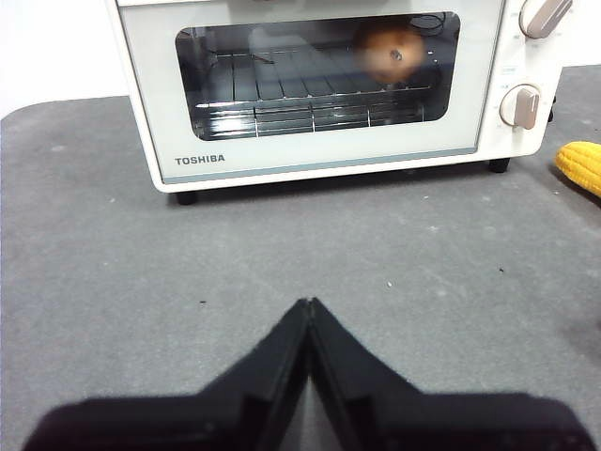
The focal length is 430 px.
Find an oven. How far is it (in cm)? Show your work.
Position in the image: (319, 164)
Edge pixels: (131, 102), (554, 102)
Size in pixels = 554 - 131 = 423 px
Real size ≈ 35.9 cm
Depth = focal length · real size / size in pixels = 430 · 35.9 / 423 = 36.5 cm
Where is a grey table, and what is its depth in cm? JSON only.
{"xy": [142, 272], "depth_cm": 32.5}
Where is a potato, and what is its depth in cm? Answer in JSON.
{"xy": [392, 52], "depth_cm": 34.6}
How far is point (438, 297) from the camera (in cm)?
29.3
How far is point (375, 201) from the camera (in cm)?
40.0
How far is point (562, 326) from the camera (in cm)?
27.0
